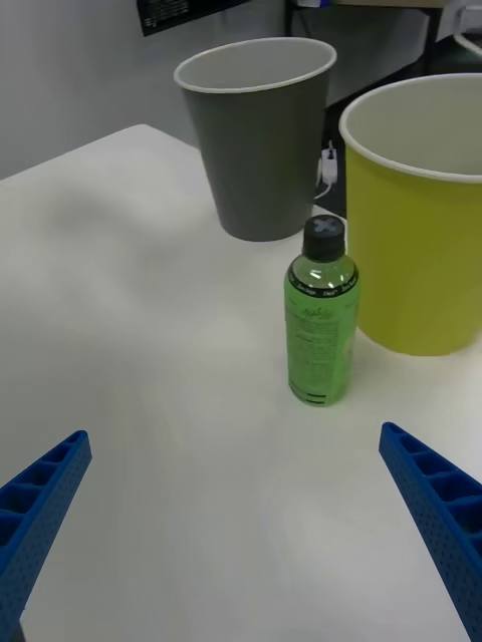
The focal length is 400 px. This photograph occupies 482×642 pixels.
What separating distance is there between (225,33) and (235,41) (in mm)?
75

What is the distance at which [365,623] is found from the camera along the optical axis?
0.947 feet

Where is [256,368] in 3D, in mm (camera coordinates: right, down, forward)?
(23, 52, 461)

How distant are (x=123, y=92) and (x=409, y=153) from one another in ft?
5.715

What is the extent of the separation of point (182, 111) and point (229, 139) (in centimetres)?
177.2

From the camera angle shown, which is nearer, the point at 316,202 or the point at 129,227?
the point at 129,227

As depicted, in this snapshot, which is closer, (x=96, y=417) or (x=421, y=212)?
(x=421, y=212)

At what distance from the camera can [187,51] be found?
1.867m

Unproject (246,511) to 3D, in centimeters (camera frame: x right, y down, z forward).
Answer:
(0.9, 16.8, 35.3)

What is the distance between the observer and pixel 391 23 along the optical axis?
270.5 cm

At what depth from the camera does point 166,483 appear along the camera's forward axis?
37.8 cm

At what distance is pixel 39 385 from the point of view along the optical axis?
18.77 inches

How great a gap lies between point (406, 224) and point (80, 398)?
1.268 feet

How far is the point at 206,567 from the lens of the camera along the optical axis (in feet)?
1.064

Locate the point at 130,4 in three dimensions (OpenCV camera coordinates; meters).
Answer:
(-0.439, -1.319, 1.606)

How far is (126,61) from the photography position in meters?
1.707

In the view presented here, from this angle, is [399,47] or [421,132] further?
[399,47]

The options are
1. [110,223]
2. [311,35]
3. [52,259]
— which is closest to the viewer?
[52,259]

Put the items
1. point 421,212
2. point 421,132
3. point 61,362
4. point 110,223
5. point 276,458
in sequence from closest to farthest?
1. point 421,212
2. point 276,458
3. point 421,132
4. point 61,362
5. point 110,223

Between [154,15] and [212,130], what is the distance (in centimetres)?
126.8

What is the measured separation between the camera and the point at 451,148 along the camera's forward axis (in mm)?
424

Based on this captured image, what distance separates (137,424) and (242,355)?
5.66 inches

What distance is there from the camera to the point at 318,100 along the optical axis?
478 millimetres
